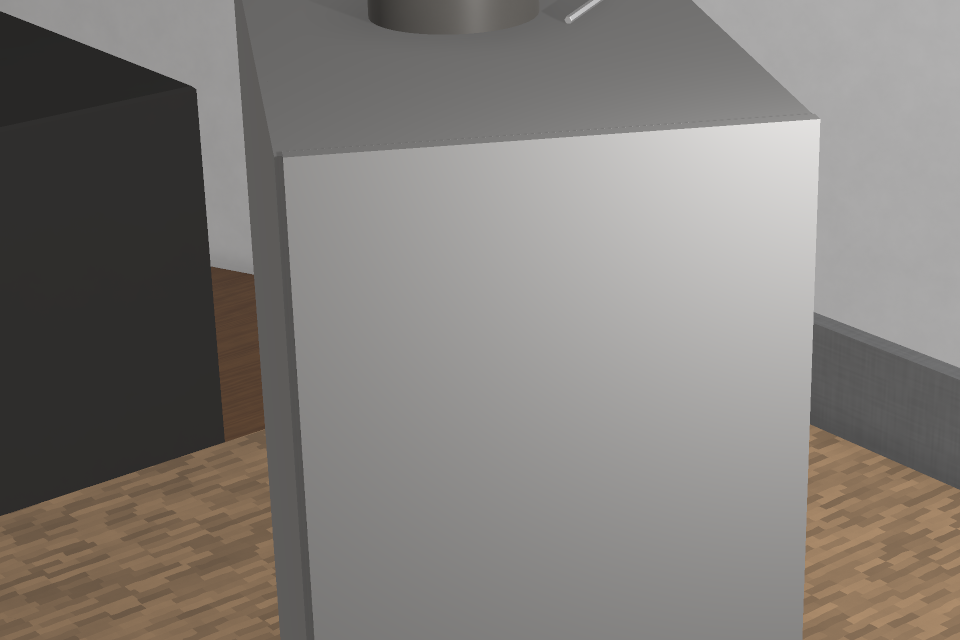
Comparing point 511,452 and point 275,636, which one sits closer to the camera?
point 511,452

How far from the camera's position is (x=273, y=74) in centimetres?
100.2

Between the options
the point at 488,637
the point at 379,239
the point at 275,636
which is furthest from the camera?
the point at 275,636

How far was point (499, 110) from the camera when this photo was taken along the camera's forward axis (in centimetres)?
93.6

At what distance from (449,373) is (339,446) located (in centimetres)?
5.9

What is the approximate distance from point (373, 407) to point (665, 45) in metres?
0.245

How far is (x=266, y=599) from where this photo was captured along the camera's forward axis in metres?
1.685

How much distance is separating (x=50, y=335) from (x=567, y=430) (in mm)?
1420

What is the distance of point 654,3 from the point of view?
1.112 meters

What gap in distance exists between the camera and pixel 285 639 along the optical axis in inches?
52.94

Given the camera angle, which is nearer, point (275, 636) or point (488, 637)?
point (488, 637)

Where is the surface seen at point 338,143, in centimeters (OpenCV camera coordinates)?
(-6.0, -7.5, 89.7)

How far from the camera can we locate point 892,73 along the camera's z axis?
331.1 centimetres

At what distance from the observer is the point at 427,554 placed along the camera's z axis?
0.958 metres

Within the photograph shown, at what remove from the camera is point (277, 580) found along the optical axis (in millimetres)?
1427

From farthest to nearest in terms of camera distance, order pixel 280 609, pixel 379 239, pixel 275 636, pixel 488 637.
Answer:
1. pixel 275 636
2. pixel 280 609
3. pixel 488 637
4. pixel 379 239

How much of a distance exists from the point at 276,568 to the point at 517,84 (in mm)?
553

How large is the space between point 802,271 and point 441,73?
0.197 m

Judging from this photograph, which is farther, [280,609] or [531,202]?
[280,609]

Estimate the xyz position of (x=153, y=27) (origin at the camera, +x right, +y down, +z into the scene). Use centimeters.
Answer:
(-62.7, -56.1, 403.7)

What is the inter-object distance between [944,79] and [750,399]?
7.969 feet

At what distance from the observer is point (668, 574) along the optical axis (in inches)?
38.64

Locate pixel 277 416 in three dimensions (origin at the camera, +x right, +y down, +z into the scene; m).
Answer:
(-0.109, 0.052, 1.128)
